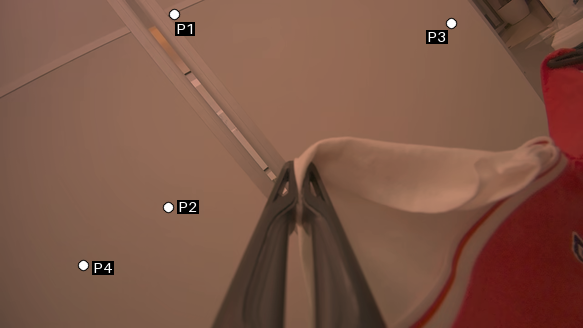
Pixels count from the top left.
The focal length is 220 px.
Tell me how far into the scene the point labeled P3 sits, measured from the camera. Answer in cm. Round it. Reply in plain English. Looks like 64 centimetres.
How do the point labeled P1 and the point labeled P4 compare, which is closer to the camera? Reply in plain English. Looks like the point labeled P4.
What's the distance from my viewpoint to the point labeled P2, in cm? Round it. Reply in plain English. It's about 42 centimetres away.
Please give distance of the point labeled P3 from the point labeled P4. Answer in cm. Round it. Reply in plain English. The distance is about 106 centimetres.
